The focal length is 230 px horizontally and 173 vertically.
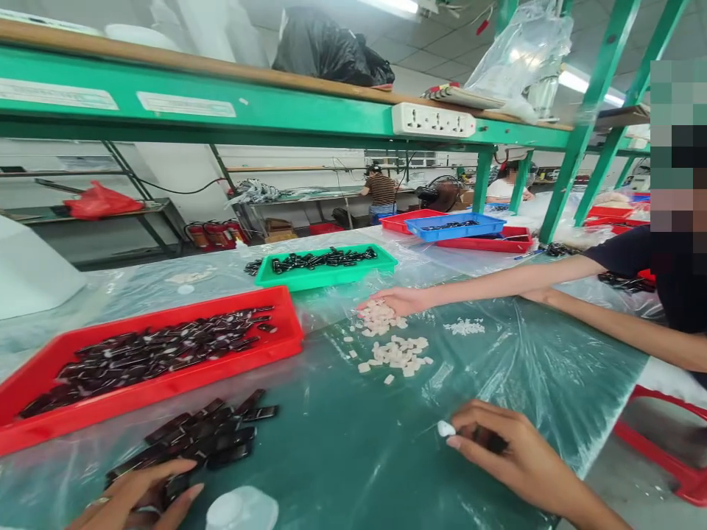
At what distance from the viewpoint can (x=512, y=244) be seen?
2.421 ft

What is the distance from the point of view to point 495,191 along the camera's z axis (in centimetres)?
179.5

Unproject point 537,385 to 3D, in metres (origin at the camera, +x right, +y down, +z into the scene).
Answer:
(0.273, 0.243, 0.291)

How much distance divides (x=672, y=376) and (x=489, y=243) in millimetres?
658

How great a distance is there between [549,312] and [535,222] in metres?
0.745

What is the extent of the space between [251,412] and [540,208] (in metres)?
1.461

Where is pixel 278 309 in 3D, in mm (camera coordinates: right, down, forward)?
(-163, 135, 590)

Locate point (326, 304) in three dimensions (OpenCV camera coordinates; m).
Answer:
(-0.062, 0.132, 0.615)

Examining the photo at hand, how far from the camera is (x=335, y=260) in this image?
83.3cm

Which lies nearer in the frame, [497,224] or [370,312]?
[370,312]

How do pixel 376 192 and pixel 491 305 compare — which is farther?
pixel 376 192

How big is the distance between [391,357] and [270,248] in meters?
0.842

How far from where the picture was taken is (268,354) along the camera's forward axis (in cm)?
44.0

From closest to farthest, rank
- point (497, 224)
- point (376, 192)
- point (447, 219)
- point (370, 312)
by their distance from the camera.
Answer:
point (370, 312), point (497, 224), point (447, 219), point (376, 192)

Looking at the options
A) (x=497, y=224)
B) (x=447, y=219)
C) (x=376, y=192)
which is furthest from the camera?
(x=376, y=192)

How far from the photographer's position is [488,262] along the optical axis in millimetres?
707

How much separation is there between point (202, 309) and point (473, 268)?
73.7 cm

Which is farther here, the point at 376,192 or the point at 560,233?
the point at 376,192

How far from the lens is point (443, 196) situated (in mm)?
1545

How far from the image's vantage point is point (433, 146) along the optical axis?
661mm

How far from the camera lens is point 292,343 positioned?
0.451m

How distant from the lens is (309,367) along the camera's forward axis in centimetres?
42.2

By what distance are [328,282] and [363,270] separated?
4.17 inches
